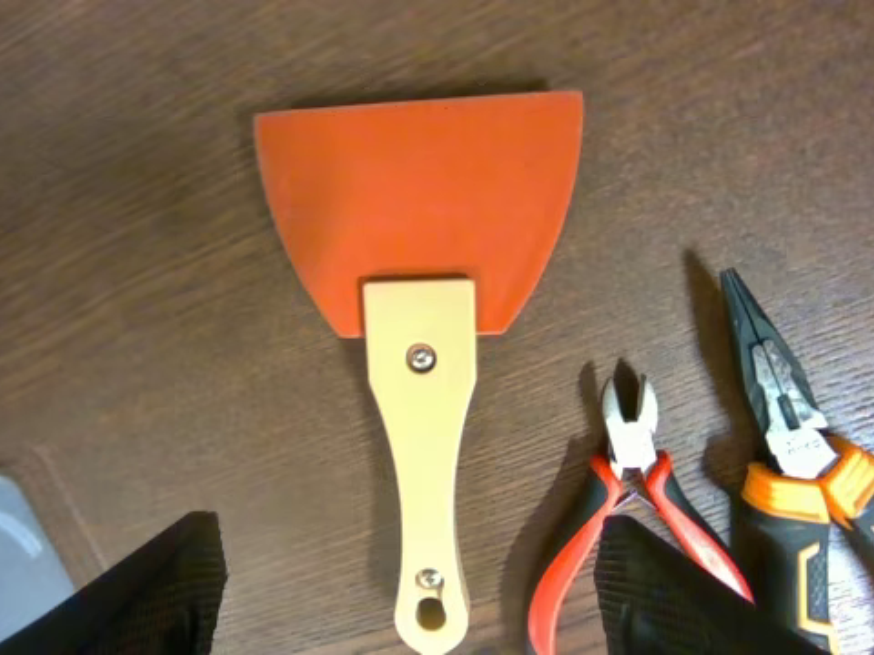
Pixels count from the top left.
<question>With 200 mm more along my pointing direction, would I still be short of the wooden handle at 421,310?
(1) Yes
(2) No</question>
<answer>2</answer>
